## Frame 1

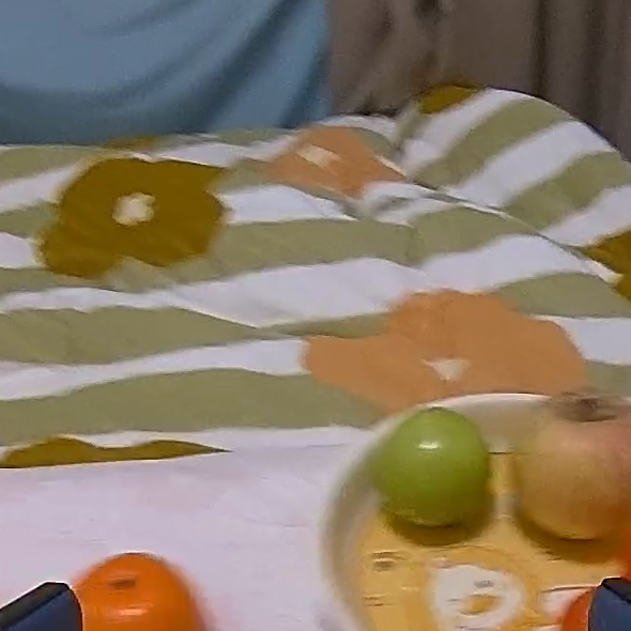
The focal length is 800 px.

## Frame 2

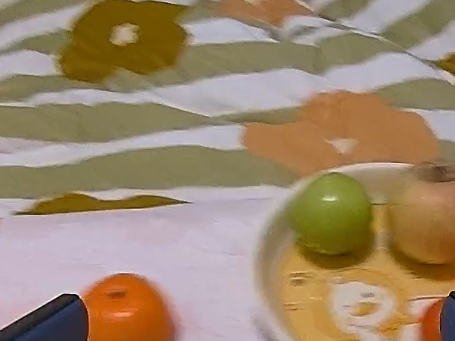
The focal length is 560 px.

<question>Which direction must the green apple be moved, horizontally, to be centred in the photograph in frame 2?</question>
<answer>left</answer>
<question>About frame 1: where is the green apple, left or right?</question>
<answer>right</answer>
